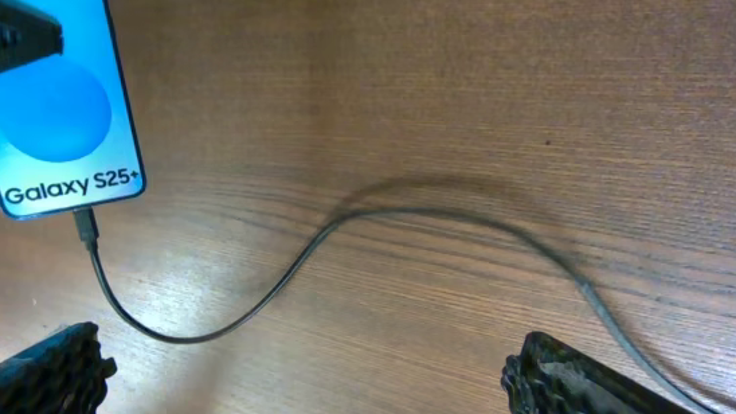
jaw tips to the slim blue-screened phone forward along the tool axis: 15.3 cm
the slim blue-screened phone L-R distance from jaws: left by 14.0 cm
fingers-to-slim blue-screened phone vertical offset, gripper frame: up by 1.5 cm
